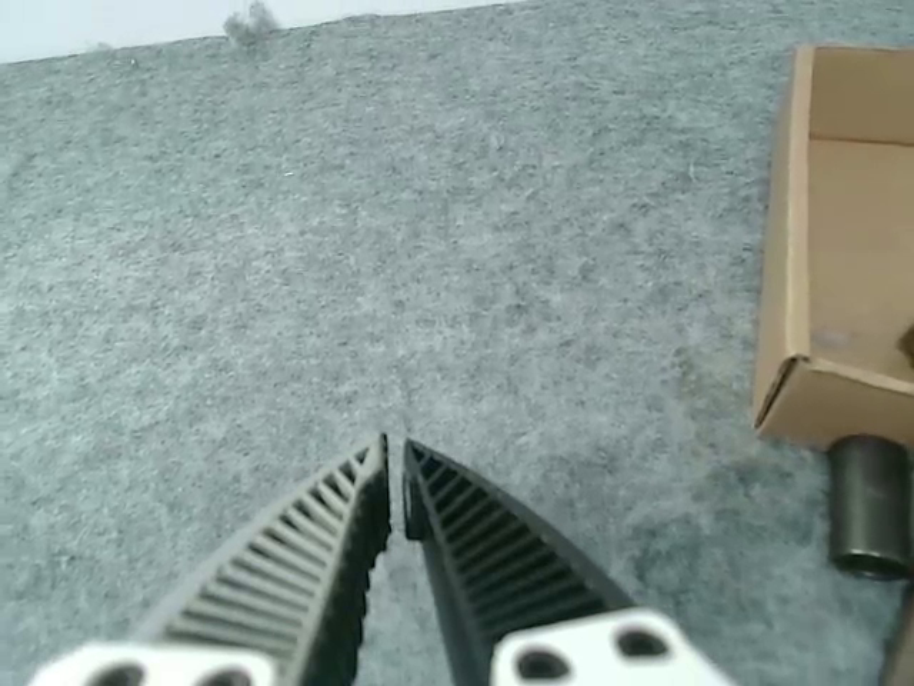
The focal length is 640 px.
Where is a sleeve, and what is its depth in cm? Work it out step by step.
Position in the image: (871, 503)
Endpoints: (869, 436), (871, 576)
Span in the image = √((871 − 869)² + (576 − 436)²) = 140 px
Real span ≈ 3.5 cm
Distance from the camera = focal length × real span / span in the image = 640 × 3.5 / 140 = 16.0 cm
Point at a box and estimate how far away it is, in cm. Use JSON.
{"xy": [800, 286], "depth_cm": 17.1}
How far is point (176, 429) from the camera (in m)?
0.207
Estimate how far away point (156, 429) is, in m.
0.208
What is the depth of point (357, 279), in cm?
22.9
